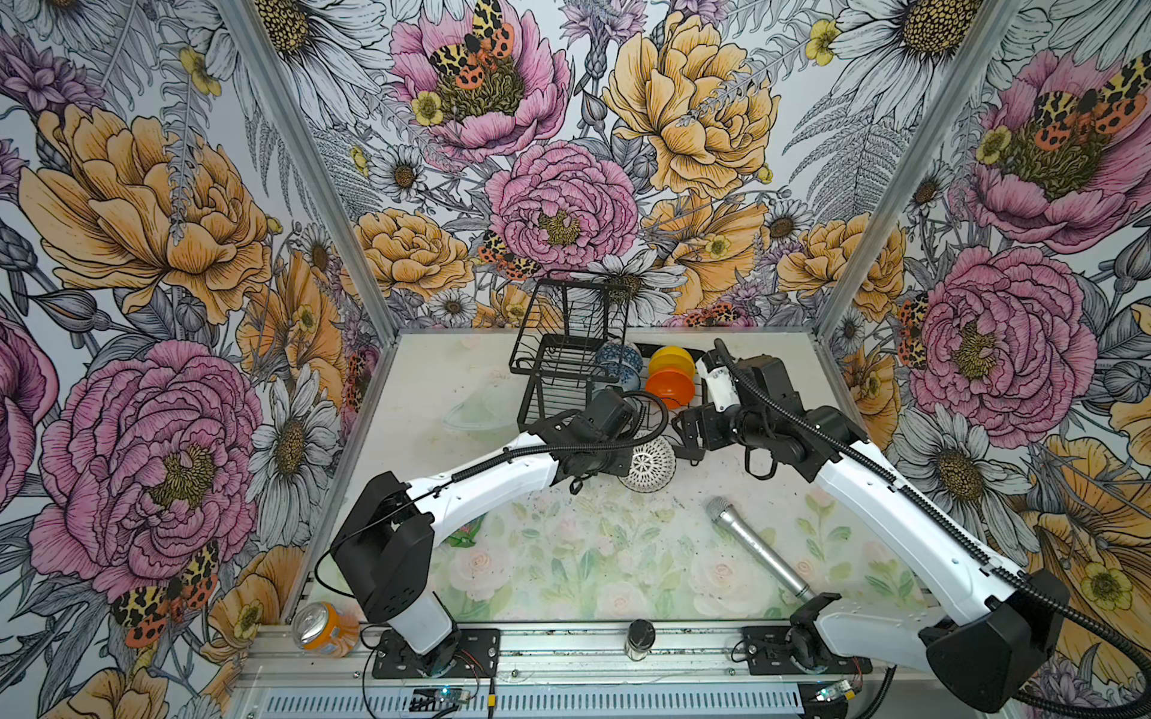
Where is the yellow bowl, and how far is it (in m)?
(668, 356), 1.051 m
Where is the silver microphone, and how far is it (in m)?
(722, 511), 0.872 m
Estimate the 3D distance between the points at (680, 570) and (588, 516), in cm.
20.0
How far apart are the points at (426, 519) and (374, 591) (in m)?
0.083
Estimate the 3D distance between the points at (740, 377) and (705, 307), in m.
0.675
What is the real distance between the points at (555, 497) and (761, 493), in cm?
42.4
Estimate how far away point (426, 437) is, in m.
1.021
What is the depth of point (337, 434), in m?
1.029
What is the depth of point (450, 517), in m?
0.472
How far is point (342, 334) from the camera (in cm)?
105.0
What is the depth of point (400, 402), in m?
1.085
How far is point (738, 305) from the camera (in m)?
1.231
